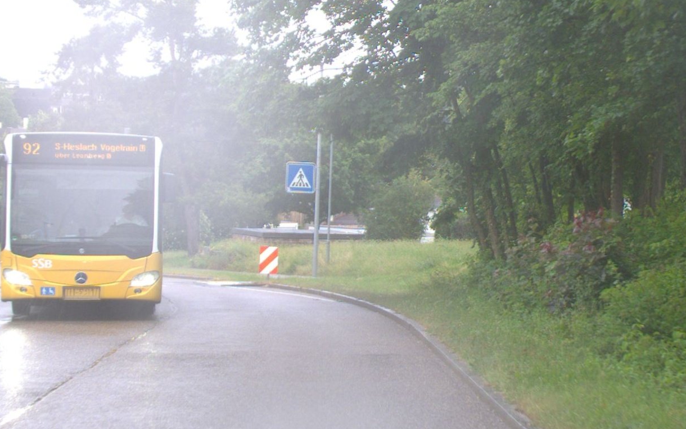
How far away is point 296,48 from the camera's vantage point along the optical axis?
3577cm

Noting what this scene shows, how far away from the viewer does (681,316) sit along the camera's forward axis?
60.9ft

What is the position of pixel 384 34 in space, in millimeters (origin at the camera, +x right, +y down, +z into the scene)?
(887, -3831, 41451)

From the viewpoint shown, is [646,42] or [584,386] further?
[646,42]

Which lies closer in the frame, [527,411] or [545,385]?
[527,411]

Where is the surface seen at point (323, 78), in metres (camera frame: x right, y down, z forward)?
(-0.39, -2.77, 39.58)

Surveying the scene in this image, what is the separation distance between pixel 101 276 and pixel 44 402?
1481cm

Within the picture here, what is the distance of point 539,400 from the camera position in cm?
1463

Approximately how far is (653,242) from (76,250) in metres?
9.10

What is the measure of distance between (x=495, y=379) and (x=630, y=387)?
100 inches

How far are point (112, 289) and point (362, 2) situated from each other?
29.5 feet

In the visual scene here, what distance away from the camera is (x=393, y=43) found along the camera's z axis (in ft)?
114

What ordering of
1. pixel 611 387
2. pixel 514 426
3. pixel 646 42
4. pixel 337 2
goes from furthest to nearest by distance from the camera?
pixel 337 2 > pixel 646 42 > pixel 611 387 > pixel 514 426

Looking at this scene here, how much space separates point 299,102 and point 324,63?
12.3ft

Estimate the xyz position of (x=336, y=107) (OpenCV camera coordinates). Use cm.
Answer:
(-12, -192, 3487)

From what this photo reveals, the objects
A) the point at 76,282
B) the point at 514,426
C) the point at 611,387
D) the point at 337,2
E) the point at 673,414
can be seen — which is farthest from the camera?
the point at 337,2

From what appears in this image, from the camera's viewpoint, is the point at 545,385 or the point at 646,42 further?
the point at 646,42

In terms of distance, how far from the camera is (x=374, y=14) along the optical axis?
35.6 meters

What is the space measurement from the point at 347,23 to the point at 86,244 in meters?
13.0

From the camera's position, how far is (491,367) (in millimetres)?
18264

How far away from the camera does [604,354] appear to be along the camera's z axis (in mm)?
18890

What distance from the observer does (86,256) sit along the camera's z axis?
30.8 meters

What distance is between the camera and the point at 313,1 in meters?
35.0
